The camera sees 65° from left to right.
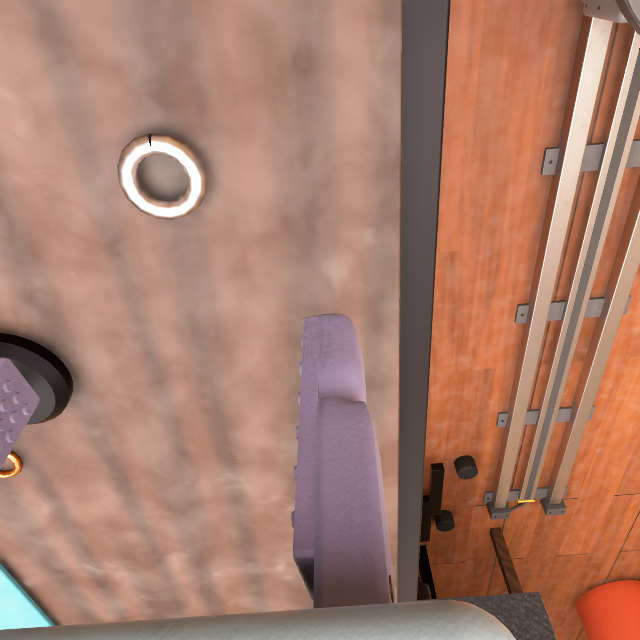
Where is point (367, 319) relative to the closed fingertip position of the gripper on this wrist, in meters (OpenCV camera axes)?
(0.032, -0.006, 0.191)

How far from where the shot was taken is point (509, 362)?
1.469 metres

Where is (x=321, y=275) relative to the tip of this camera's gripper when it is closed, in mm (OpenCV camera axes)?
(4, -31, 171)

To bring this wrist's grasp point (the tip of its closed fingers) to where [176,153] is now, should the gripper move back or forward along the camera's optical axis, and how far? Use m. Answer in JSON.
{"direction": "forward", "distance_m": 0.118}

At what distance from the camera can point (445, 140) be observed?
3.565 ft

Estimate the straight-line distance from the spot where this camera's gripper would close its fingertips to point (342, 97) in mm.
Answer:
159

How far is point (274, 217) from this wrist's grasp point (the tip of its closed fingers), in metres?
0.162

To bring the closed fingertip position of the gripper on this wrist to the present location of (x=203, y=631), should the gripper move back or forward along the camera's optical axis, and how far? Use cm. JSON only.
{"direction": "back", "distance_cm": 6.5}

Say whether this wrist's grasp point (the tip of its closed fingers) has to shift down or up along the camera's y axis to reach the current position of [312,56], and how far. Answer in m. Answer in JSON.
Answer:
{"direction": "up", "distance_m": 0.123}

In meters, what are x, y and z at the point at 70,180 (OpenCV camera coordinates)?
(-0.126, -0.070, 0.253)

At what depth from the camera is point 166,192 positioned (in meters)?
0.258

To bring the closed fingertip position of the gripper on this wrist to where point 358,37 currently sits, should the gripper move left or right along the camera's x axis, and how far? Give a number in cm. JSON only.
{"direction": "right", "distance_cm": 2.0}

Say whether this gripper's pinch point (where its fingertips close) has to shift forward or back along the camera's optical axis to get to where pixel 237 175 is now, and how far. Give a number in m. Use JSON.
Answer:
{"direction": "forward", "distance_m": 0.135}

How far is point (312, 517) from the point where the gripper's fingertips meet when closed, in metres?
0.050

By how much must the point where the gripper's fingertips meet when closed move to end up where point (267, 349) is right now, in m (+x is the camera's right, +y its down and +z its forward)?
(-0.031, 0.013, 0.202)

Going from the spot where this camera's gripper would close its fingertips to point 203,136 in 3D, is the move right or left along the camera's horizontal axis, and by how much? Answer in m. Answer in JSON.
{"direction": "left", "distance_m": 0.053}

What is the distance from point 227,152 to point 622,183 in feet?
3.920

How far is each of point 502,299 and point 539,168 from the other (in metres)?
0.354

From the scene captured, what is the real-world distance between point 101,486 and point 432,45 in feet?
1.253

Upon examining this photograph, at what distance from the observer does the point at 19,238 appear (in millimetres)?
271
